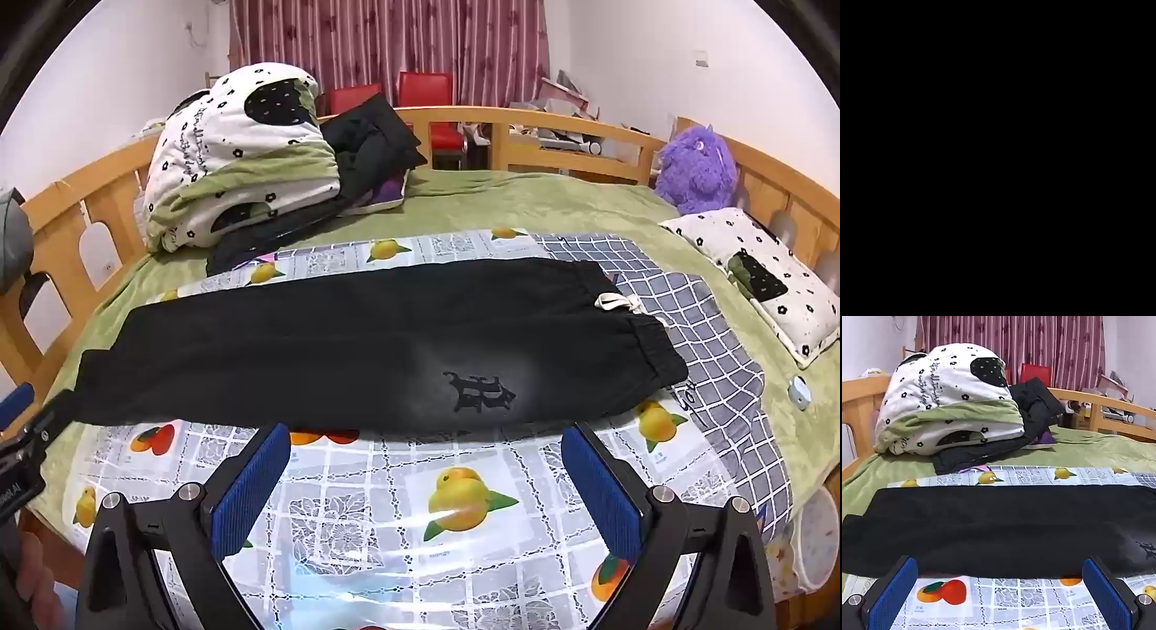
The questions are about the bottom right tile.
distance camera the long black cloth pants near (1004, 525)
Answer in mm. Roughly is fine.
It's roughly 390 millimeters from the lens.
At what distance from the camera does the green bed near (1100, 448) appear? Answer in mm. Roughly is fine.
Around 920 millimeters.
From this vantage point, how far off is the shiny plastic fruit-print sheet near (997, 618)? Answer in mm. Roughly is fine.
The depth is 232 millimeters.
How far from the camera would you say pixel (1036, 608) is? Answer in mm. Roughly is fine.
Looks like 248 millimeters.
Distance of pixel (1118, 377) from the lens? Answer in mm. Roughly is fine.
That's 1831 millimeters.
distance camera pixel (1118, 372)
Answer in mm. Roughly is fine.
I'd estimate 2042 millimeters.
